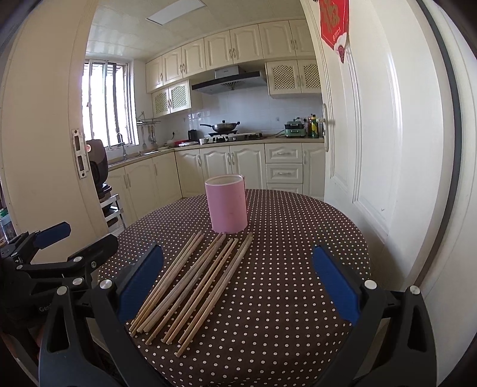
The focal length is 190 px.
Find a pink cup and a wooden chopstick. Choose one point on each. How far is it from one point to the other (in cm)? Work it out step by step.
Pink cup: at (226, 190), depth ≈ 33.2 cm
Wooden chopstick: at (217, 245), depth ≈ 32.1 cm
Difference across the image ≈ 10.0 cm
Depth difference = 33.2 - 32.1 = 1.1 cm
Straight-line distance = sqrt(difference across the image^2 + depth difference^2) = sqrt(10.0^2 + 1.1^2) = 10.1 cm
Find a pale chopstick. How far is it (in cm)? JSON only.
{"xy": [201, 290], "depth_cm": 22.4}
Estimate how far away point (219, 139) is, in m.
2.21
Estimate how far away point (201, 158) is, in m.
2.15
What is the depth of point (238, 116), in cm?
231.6
